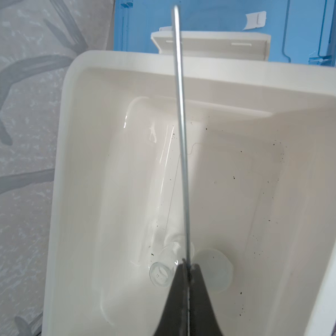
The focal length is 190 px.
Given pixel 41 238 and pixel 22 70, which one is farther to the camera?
pixel 41 238

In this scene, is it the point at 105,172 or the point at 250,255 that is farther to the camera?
the point at 250,255

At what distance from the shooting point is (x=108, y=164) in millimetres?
237

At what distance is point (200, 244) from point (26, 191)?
32.5 cm

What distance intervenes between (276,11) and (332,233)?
0.891 feet

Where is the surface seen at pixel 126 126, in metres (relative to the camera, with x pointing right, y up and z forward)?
(-0.049, 0.049, 0.243)

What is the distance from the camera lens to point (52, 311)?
22.4 cm

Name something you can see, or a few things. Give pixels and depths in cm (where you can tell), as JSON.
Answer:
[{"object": "small white round dish", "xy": [212, 270], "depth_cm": 28.9}, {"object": "thin grey rod", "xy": [181, 131]}, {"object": "small clear beaker", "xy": [162, 272]}]

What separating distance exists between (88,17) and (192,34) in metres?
0.314

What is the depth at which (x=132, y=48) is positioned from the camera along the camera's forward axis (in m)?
0.346

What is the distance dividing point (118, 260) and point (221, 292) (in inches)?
6.80

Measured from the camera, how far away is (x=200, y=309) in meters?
0.064

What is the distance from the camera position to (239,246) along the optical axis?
281 millimetres

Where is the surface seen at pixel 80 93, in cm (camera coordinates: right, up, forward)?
(-7.9, 6.5, 18.6)

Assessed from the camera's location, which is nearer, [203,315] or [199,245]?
[203,315]

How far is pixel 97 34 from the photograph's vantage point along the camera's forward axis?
0.384 meters

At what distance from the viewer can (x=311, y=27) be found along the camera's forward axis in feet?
0.707

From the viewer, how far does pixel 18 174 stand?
0.355 meters
